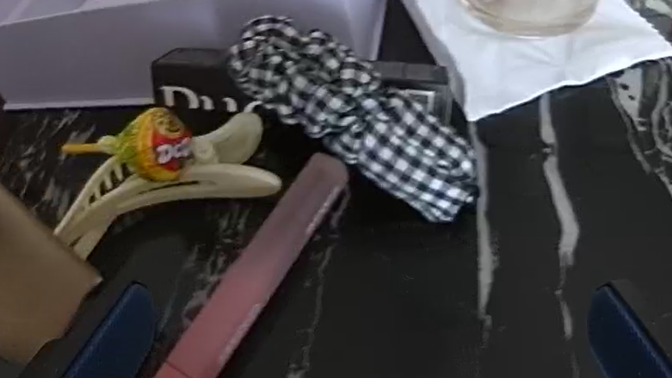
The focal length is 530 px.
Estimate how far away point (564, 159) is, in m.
0.190
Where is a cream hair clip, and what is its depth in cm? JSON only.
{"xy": [177, 189], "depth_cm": 19.2}
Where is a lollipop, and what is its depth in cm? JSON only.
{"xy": [160, 151], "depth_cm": 16.9}
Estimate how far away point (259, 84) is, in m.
0.170
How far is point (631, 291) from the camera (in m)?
0.097
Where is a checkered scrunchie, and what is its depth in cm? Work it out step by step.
Location: (358, 125)
Endpoints: (242, 32), (473, 197)
Span in the image = sqrt((473 - 242)**2 + (197 - 32)**2) = 284 px
True span ~ 9.6 cm
Distance = focal length * true span / span in the image = 530 * 9.6 / 284 = 17.9 cm
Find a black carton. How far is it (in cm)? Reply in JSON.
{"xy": [190, 90], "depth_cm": 19.8}
